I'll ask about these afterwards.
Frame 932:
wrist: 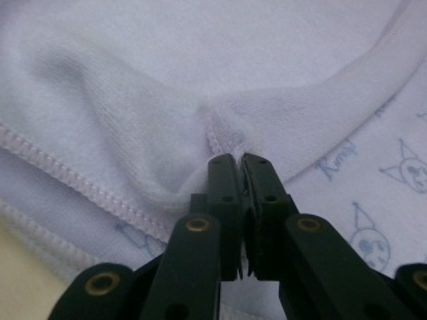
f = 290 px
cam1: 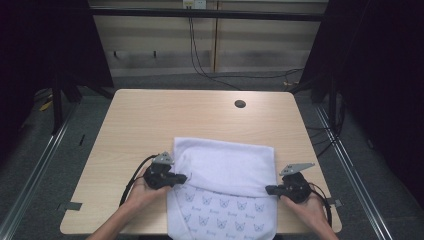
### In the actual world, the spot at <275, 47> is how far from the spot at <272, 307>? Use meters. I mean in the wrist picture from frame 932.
0.158 m

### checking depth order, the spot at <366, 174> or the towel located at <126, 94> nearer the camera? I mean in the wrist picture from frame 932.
the towel located at <126, 94>

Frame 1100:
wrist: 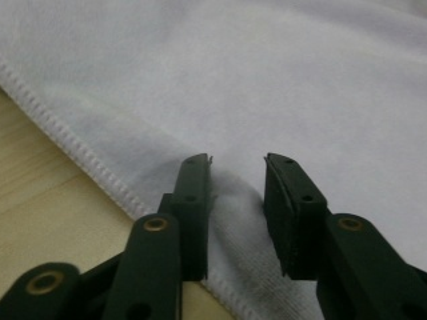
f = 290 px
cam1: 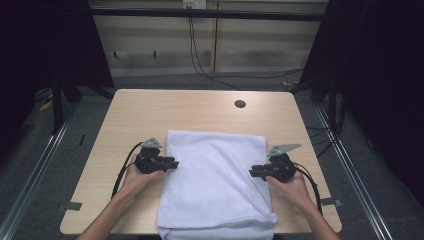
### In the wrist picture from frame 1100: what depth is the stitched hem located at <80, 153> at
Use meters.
0.093 m

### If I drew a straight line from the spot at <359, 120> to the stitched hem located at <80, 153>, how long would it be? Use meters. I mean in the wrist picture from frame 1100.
0.154 m

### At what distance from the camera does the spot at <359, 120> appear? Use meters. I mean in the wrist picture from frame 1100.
0.172 m

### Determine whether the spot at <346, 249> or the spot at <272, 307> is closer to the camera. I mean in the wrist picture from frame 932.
the spot at <346, 249>

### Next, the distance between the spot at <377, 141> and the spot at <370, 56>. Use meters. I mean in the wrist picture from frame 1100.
0.072 m

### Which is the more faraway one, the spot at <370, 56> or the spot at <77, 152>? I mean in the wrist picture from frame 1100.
the spot at <370, 56>

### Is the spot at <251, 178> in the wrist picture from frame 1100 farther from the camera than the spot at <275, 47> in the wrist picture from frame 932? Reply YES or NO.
NO

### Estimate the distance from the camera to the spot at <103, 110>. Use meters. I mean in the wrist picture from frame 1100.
0.105 m

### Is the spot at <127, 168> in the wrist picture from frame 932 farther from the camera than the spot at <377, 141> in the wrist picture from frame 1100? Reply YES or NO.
NO

